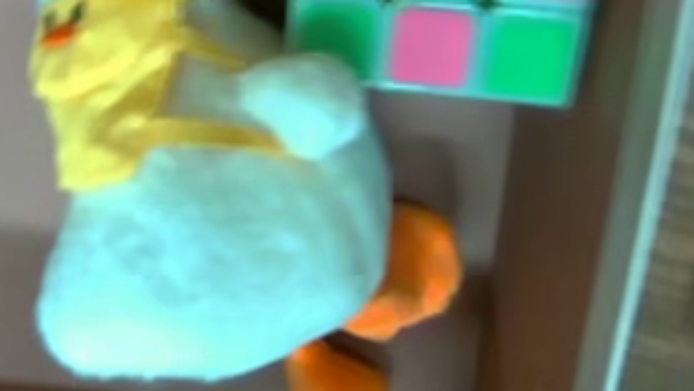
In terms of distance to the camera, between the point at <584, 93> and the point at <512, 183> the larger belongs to the point at <512, 183>.
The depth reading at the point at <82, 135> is 15cm.
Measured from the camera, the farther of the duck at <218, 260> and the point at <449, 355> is the point at <449, 355>.
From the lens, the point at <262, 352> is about 15cm away.
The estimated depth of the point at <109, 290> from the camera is 14cm.
